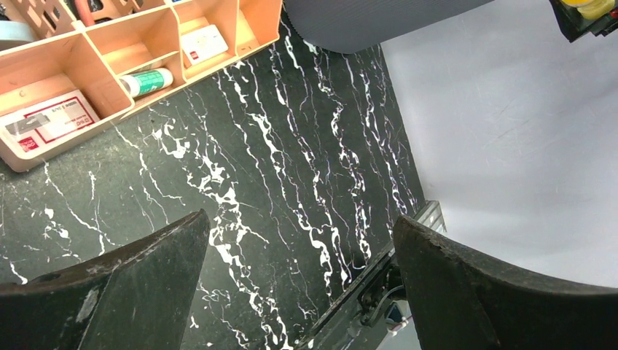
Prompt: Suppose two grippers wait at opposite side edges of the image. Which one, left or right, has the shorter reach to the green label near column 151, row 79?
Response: left

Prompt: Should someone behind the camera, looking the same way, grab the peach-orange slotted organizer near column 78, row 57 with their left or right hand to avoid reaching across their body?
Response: left

